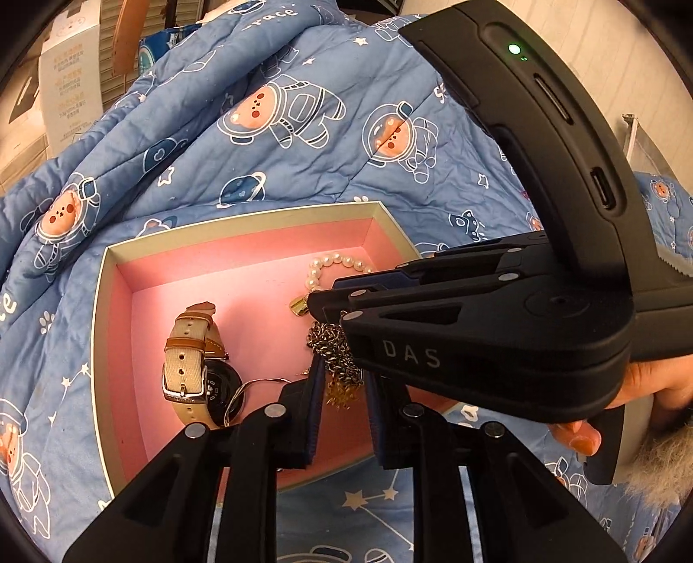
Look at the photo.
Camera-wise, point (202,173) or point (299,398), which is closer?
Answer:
Point (299,398) sits closer.
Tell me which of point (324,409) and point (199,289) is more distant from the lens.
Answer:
Probably point (199,289).
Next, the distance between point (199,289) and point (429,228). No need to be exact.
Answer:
I'd say 225 mm.
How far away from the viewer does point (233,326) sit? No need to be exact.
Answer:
Depth: 159 mm.
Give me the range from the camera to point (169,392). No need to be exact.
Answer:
83 mm, roughly.
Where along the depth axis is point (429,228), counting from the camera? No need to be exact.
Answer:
I'd say 266 mm.
